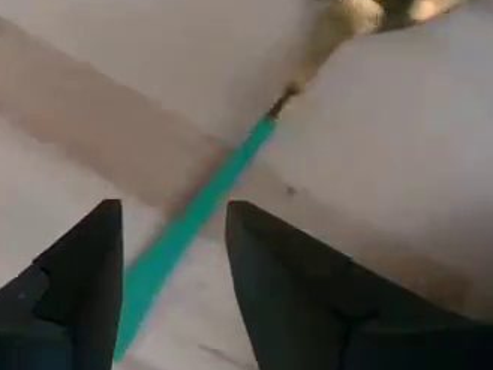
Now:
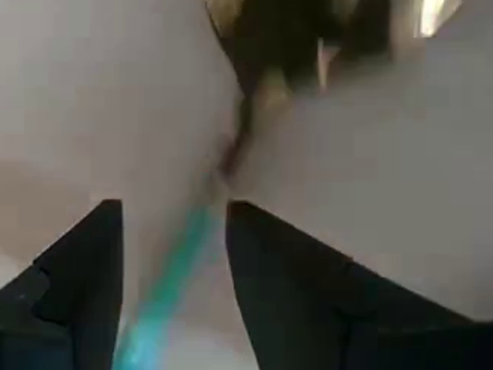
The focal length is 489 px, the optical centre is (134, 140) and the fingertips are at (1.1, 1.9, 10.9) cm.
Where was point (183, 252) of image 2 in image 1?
[229, 170]
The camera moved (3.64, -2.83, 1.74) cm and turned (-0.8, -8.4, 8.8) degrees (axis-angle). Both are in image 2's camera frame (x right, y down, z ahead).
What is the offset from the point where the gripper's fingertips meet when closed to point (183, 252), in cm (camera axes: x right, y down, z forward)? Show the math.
Match in image 1: (229, 170)
Lens distortion: small
Corrected for the turn = (229, 170) rotated by (0.8, 8.4, -8.8) degrees = (309, 143)
Parallax in x = 309 − 183 = 126 px
Pixels from centre = 309 − 134 = 175 px
Depth = (focal length × move right − pixels from centre × move ahead) ÷ parallax = (489 × 3.64 − 175 × 1.74) ÷ 126 = (1779.96 − 304.5) ÷ 126 = 1475.46 ÷ 126 = 11.7 cm
Right of the camera = (x − centre x) × depth ÷ focal length = (183 − 134) × 11.7 ÷ 489 = 1.2 cm
Down from the camera = (y − centre y) × depth ÷ focal length = (252 − 140) × 11.7 ÷ 489 = 2.7 cm
Offset = (right, down, depth) − fingertips = (1.2, 2.7, 11.7) − (1.1, 1.9, 10.9) = (0.1, 0.8, 0.8) cm
If I closed now, would that point be between the fingertips? maybe
